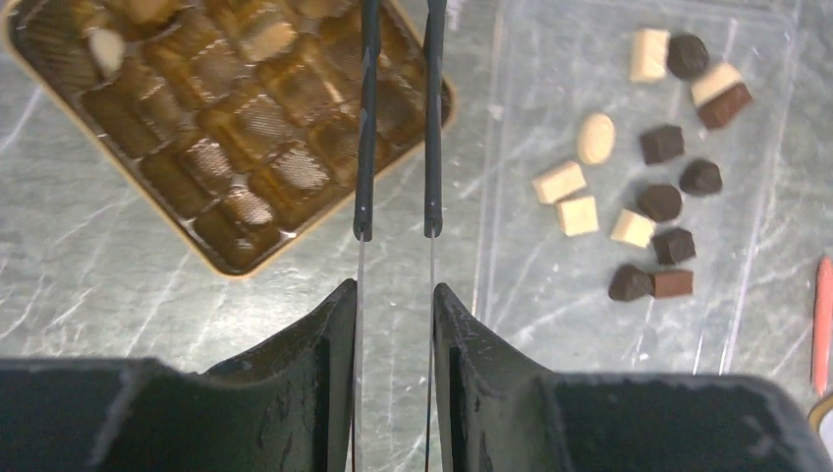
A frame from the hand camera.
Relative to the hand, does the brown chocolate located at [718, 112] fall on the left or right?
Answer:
right
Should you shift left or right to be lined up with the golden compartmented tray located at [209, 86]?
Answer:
left
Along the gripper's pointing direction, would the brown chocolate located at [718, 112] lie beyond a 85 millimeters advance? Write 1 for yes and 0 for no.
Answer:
1
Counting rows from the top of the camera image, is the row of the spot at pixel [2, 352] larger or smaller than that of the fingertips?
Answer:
larger
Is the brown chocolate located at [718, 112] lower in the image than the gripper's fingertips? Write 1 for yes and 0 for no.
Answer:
0
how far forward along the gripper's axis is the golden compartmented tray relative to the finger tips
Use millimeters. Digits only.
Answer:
165
